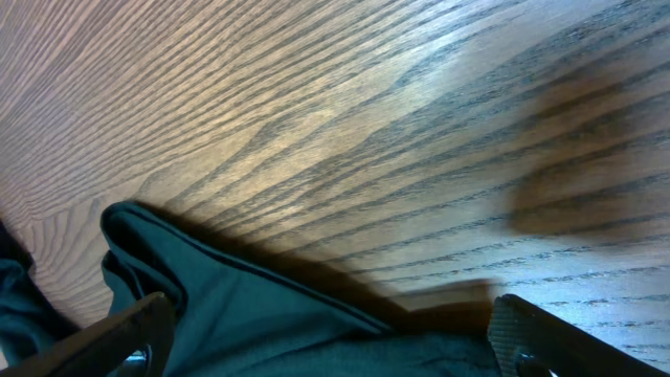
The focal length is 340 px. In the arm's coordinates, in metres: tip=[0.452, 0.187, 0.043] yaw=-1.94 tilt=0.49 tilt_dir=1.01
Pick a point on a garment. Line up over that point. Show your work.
Garment: pixel (262, 328)
Spot straight below the gripper: (390, 236)
Gap right in the picture ≈ -0.068 m
Gap up in the picture ≈ -0.071 m
Picture right, in the arm's axes = (cos(yaw), sin(yaw)) = (cos(-1.94), sin(-1.94)) = (-0.361, -0.933)
Picture up, in the arm's axes = (-sin(yaw), cos(yaw)) = (0.933, -0.361)
Move = gap right × picture right + gap up × picture up = -0.068 × (-0.361, -0.933) + (-0.071) × (0.933, -0.361) = (-0.042, 0.089) m
Goal = tip + move = (0.452, 0.187) + (-0.042, 0.089) = (0.410, 0.276) m
Distance to move = √((-0.042)² + 0.089²) = 0.098 m
Lined up to begin with (within 0.02 m)? 0.098 ≥ 0.02, so no
